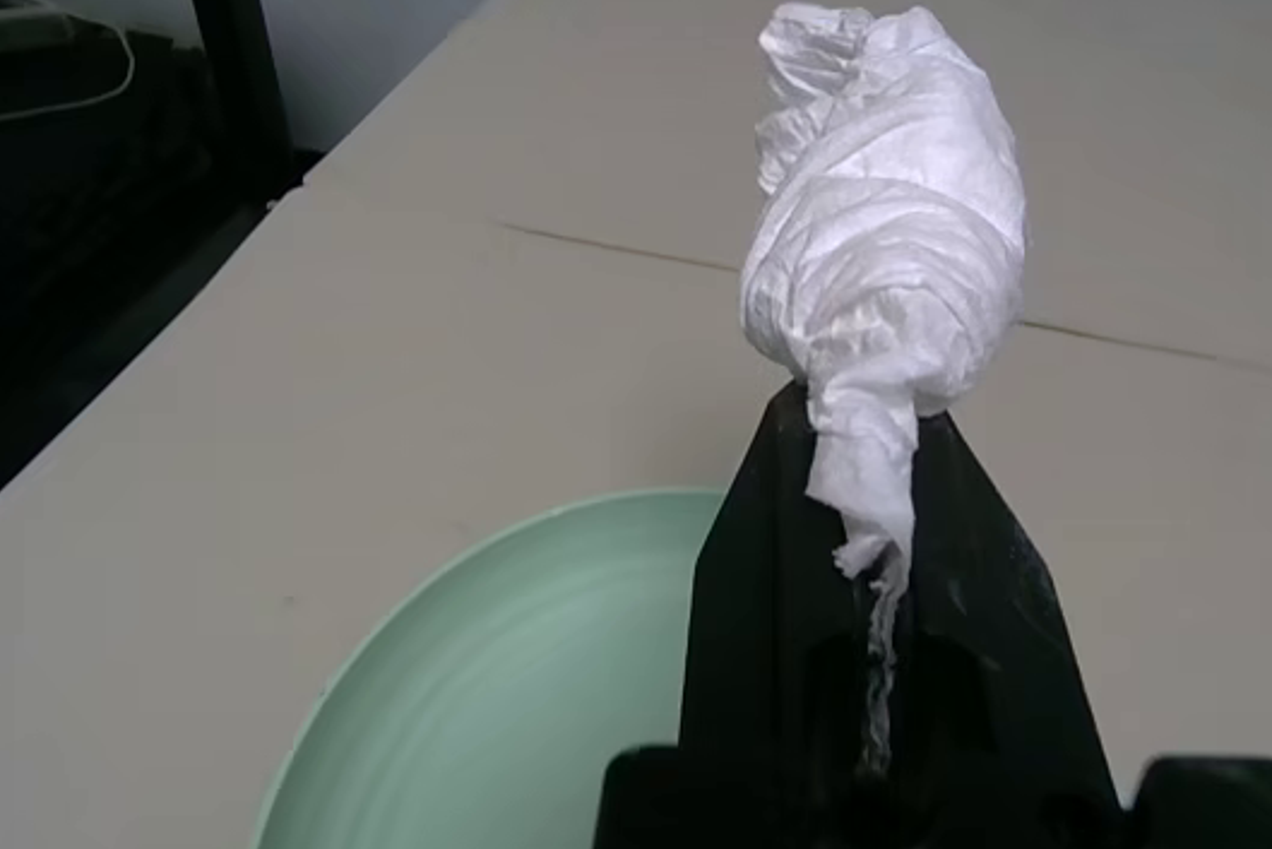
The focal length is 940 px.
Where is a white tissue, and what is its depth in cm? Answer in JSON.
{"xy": [881, 287], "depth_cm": 10.2}
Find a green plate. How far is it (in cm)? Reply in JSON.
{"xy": [458, 746], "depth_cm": 23.2}
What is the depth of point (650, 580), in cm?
27.3
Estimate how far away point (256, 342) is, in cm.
35.2
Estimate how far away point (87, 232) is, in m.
1.245
